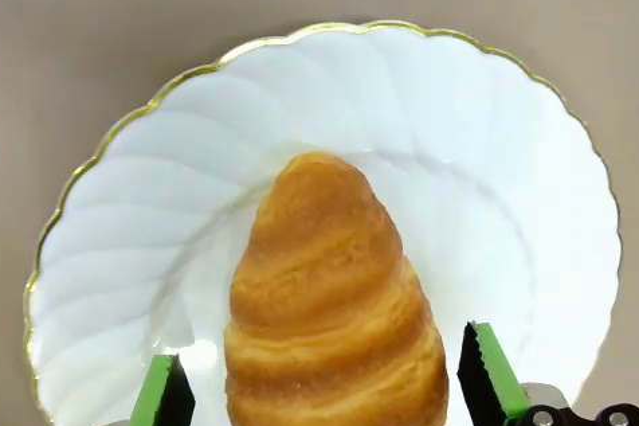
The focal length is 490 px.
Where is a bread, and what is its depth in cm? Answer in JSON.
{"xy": [338, 375], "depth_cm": 12.3}
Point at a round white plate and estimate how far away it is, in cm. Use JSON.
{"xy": [490, 180], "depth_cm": 14.5}
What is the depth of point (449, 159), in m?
0.14
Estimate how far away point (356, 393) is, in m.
0.12
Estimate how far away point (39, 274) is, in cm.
13.3
